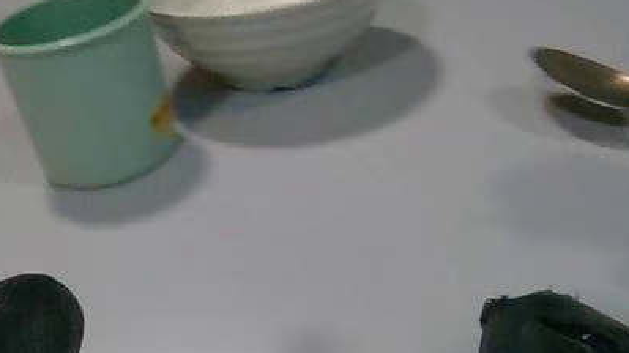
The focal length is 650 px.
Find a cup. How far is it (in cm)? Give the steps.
Location: (84, 84)
Edges: (21, 113), (159, 63)
Size in the image = √((159 - 21)² + (113 - 63)²) = 147 px
Real size ≈ 7.0 cm
Depth = focal length · real size / size in the image = 650 · 7.0 / 147 = 31.0 cm
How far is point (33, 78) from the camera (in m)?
0.28
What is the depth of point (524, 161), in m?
0.29
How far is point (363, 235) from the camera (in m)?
0.27
